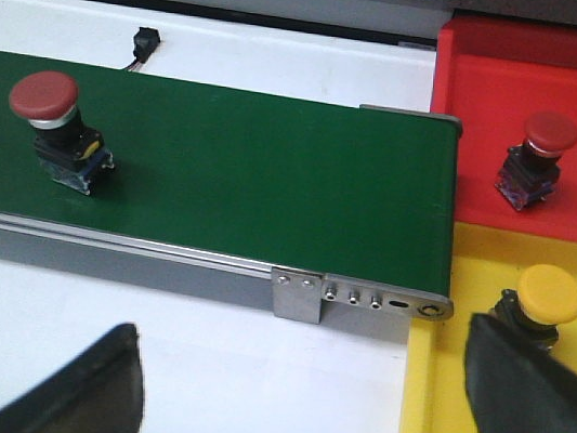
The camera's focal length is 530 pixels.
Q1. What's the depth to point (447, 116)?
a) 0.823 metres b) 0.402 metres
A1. b

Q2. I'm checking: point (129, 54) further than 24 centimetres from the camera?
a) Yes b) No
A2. a

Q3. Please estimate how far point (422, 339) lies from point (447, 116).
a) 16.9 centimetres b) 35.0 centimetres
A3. a

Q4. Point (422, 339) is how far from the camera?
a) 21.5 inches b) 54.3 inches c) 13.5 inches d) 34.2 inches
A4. c

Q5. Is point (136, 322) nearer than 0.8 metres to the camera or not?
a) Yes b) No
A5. a

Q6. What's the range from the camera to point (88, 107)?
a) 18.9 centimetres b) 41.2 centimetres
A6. b

